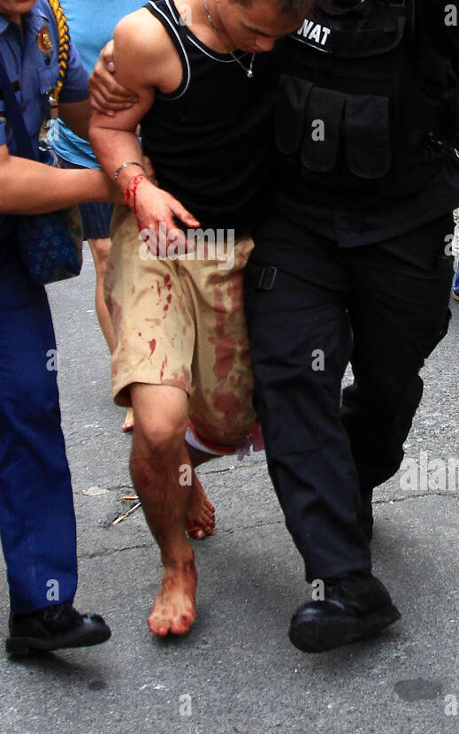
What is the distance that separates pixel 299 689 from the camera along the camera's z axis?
2.91 metres

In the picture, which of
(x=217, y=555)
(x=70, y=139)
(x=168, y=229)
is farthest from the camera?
(x=70, y=139)

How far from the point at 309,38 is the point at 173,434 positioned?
986 mm

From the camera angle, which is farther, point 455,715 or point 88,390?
point 88,390

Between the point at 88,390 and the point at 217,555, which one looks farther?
the point at 88,390

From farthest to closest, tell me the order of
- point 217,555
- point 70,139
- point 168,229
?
point 70,139 > point 217,555 > point 168,229

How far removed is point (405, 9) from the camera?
2.78 m

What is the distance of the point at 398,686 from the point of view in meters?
2.89

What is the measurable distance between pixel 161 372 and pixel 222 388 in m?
0.27

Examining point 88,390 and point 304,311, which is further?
point 88,390

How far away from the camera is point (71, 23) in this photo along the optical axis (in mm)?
4379

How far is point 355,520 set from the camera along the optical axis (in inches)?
116

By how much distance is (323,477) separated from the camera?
9.58 ft

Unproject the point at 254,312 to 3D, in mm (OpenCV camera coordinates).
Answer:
(61, -135, 3023)

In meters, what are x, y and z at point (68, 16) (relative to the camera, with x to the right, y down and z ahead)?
(-0.59, -1.28, 4.36)

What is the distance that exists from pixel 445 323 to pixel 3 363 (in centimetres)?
112

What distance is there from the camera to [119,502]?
4022 mm

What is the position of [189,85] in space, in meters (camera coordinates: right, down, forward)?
(-0.09, -0.65, 2.80)

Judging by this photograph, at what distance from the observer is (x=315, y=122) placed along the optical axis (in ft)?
9.19

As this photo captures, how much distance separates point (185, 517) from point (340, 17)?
1.38 metres

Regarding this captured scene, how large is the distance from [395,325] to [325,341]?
0.19m

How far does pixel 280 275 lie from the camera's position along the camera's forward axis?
2.99 meters

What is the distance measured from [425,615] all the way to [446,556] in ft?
1.14
